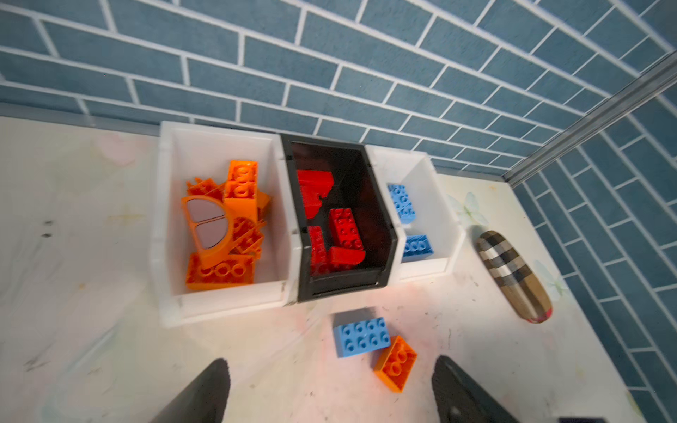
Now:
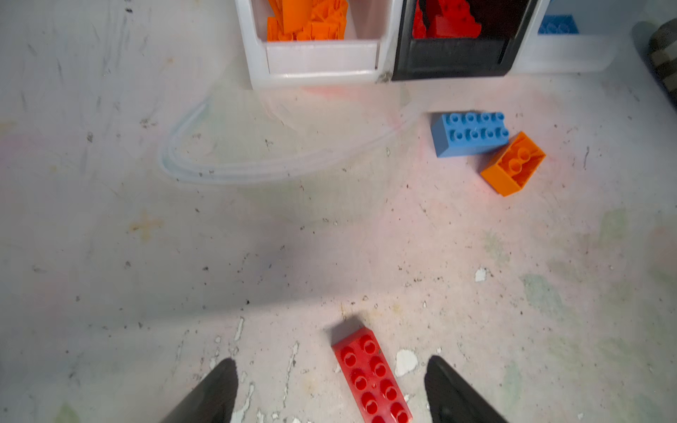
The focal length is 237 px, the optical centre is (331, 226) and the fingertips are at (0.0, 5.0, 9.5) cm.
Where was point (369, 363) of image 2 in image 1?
out of view
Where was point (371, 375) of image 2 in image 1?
out of view
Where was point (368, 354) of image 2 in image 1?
out of view
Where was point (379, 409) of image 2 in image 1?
out of view
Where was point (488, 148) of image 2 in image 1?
[376, 349]
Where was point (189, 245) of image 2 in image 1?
out of view
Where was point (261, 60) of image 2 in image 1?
[174, 309]
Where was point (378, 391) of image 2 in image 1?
out of view
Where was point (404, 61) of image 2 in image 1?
[305, 291]
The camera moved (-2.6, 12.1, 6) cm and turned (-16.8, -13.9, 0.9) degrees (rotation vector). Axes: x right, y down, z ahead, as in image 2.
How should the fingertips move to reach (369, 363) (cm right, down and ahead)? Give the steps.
Same point in image 1: out of view, so can't triangulate
Depth by eye ≈ 17.0 cm
Right of the camera ≈ 2.8 cm
Down from the camera ≈ 9.2 cm
Offset = (right, down, depth) − fingertips = (2.8, 9.2, 17.0) − (0.0, 5.0, 9.5) = (2.8, 4.2, 7.5) cm
Between the fingers? no
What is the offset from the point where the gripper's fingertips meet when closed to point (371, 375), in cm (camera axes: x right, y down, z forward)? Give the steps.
Same point in image 1: out of view, so can't triangulate
Depth by eye ≈ 16.8 cm
Right of the camera ≈ 2.9 cm
Down from the camera ≈ 9.9 cm
Offset = (right, down, depth) − fingertips = (2.9, 9.9, 16.8) − (0.0, 5.0, 9.5) = (2.9, 4.9, 7.3) cm
Between the fingers? no
